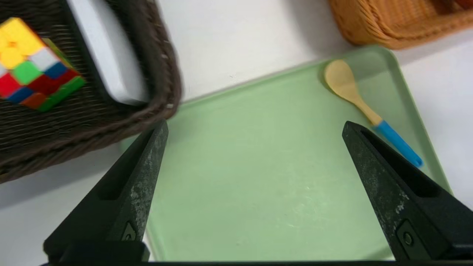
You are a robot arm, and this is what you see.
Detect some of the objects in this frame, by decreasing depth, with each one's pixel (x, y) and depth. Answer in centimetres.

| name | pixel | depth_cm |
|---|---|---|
| orange-brown wicker basket | [396, 24] | 34.5 |
| wooden spoon | [339, 77] | 32.3 |
| green tray | [264, 169] | 30.2 |
| dark brown wicker basket | [31, 141] | 26.6 |
| red object | [44, 84] | 22.8 |
| black and white object | [114, 58] | 22.2 |
| colorful puzzle cube | [34, 74] | 21.3 |

